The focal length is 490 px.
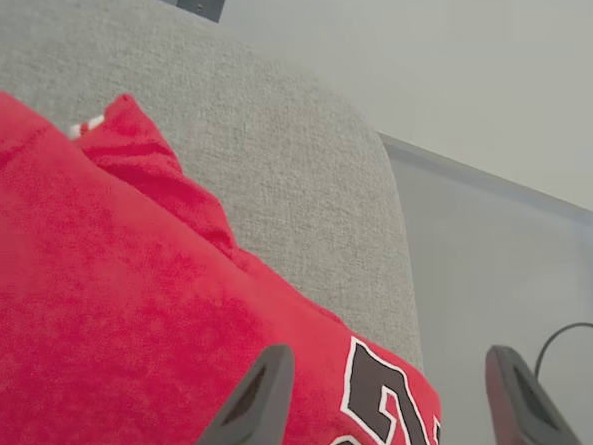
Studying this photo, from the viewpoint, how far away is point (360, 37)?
2.100ft

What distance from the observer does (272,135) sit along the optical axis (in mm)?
309

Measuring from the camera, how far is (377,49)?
65.3cm

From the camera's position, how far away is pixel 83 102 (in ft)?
0.854

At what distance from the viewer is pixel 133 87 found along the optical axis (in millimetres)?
279

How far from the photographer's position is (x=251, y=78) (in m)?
0.327

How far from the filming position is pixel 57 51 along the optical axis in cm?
27.1

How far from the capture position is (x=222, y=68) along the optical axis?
318 millimetres

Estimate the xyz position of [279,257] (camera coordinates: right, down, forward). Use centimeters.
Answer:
(-0.8, 1.8, 26.2)

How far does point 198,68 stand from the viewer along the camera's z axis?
0.310 m
